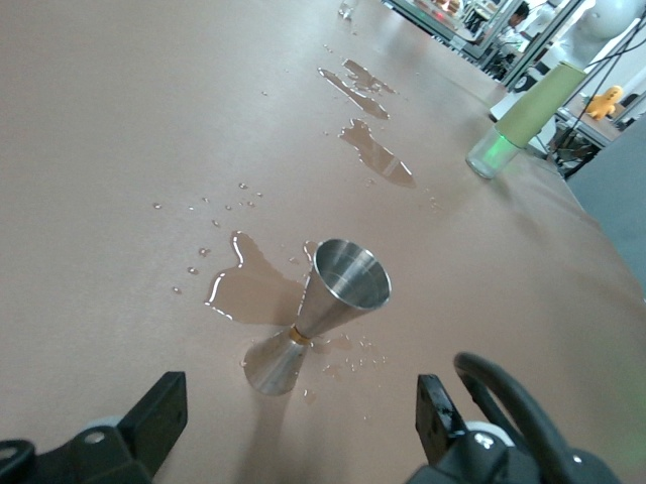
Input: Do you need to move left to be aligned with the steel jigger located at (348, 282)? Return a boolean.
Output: False
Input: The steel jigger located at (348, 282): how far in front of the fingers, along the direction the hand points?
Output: About 7.3 cm
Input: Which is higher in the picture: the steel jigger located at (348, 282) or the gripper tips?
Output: The steel jigger located at (348, 282)
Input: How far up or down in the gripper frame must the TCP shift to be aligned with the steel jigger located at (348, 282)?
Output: Up 3.4 cm
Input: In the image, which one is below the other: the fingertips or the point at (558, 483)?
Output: The point at (558, 483)
